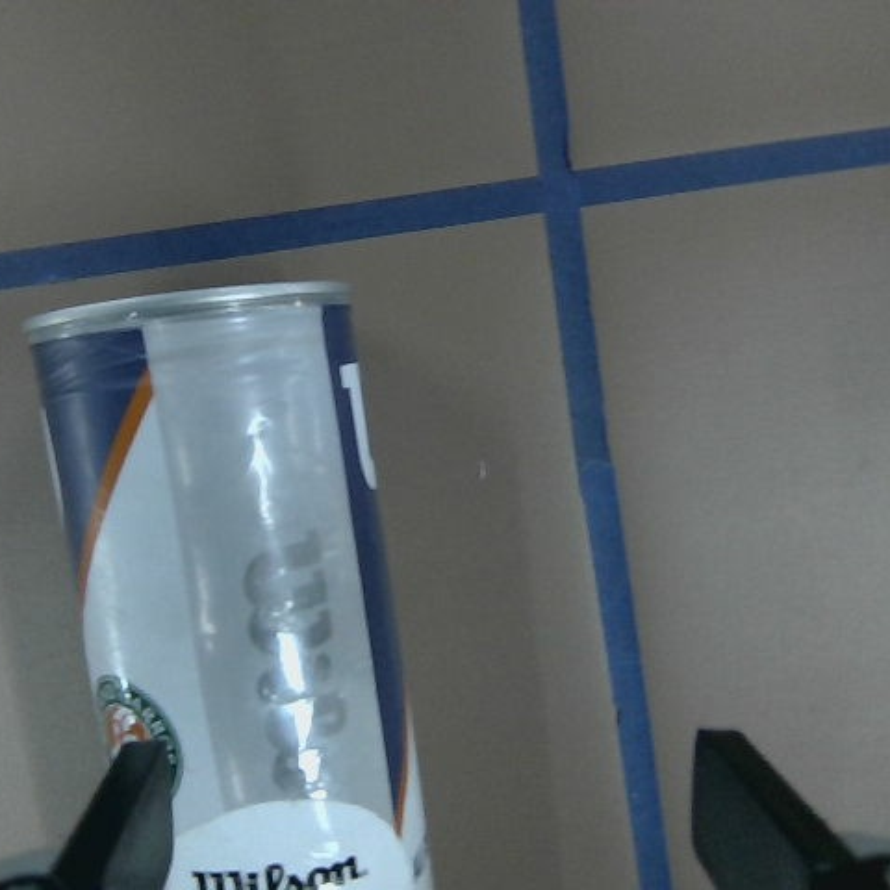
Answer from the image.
camera image wise should i go up or down to be aiming at the can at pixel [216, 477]
up
Does the TCP fall short of the can after 3.8 centimetres along its heading? True or false?
false
My fingers vs the can: how far apart, left to right? No need to be exact.
left 4 centimetres
